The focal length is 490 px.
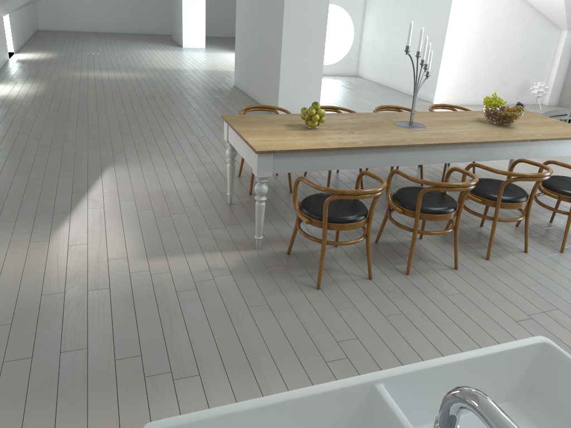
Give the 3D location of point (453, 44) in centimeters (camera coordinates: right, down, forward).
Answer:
(308, -283, 906)

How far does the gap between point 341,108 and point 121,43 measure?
1216cm

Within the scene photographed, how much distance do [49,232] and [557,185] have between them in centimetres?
403

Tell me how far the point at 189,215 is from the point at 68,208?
3.30 ft

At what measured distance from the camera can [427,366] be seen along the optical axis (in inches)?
45.3

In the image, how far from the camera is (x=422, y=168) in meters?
5.20

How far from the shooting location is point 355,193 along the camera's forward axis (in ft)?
9.73

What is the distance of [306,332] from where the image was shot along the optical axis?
112 inches

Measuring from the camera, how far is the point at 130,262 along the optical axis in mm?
3420

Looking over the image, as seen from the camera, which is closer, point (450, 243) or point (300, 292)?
point (300, 292)

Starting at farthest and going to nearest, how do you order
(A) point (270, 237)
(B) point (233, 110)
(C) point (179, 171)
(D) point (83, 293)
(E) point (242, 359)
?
(B) point (233, 110) → (C) point (179, 171) → (A) point (270, 237) → (D) point (83, 293) → (E) point (242, 359)

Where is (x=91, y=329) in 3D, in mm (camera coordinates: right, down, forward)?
(-1075, 724, 2742)

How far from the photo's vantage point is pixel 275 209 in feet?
14.5

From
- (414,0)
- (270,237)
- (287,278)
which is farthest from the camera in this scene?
(414,0)

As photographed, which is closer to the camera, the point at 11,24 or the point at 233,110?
the point at 233,110

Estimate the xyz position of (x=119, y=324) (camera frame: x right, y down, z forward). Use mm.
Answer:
(-944, 709, 2803)

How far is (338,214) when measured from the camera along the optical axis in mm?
3209

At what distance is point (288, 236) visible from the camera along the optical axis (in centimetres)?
395

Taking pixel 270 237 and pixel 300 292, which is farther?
pixel 270 237

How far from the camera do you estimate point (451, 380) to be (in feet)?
3.85

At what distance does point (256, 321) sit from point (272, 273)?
1.83ft

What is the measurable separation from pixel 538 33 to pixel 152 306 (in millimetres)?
9588

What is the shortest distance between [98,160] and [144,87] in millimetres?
4241
